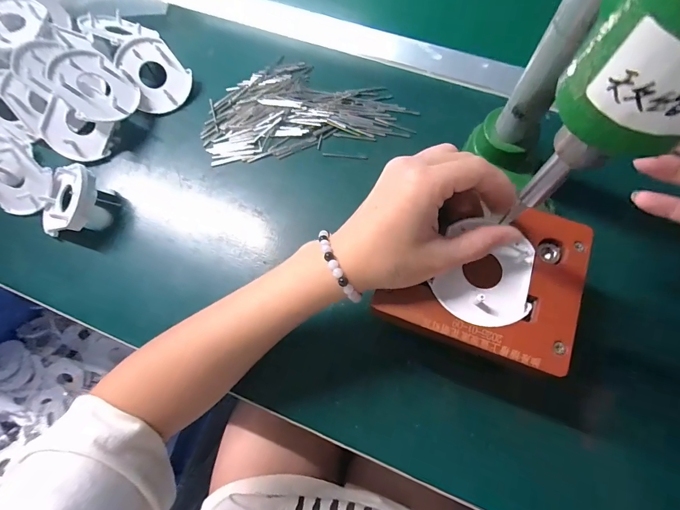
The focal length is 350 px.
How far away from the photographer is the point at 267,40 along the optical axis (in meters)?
0.40

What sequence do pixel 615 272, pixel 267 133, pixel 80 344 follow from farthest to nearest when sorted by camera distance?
pixel 80 344
pixel 267 133
pixel 615 272

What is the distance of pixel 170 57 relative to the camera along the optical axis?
0.35m

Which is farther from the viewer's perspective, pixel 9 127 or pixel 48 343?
pixel 48 343

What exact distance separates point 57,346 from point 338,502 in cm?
61.3

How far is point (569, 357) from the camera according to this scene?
0.21 m

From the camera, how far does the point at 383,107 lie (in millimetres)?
350

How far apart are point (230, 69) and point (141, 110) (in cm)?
10.0

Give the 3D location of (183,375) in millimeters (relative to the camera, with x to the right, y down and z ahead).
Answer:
(-96, 74, 218)

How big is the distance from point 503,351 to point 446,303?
42 millimetres

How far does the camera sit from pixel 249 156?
1.120 ft

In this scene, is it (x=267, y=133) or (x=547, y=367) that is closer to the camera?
(x=547, y=367)

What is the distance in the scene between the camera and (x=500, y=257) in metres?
0.23

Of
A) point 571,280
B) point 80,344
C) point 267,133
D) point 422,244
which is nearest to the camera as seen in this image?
point 422,244

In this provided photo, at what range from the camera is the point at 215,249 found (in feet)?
1.02

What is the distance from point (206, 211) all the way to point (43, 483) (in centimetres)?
21.2

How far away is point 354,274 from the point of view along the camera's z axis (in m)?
0.20

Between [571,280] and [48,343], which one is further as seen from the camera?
[48,343]

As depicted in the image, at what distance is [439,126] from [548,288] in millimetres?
187

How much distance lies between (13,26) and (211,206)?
0.29m

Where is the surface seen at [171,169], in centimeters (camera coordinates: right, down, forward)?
(-16.3, -8.2, 34.2)

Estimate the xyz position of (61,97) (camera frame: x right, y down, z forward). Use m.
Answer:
(-0.257, -0.146, 0.327)

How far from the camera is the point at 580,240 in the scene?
0.23 m
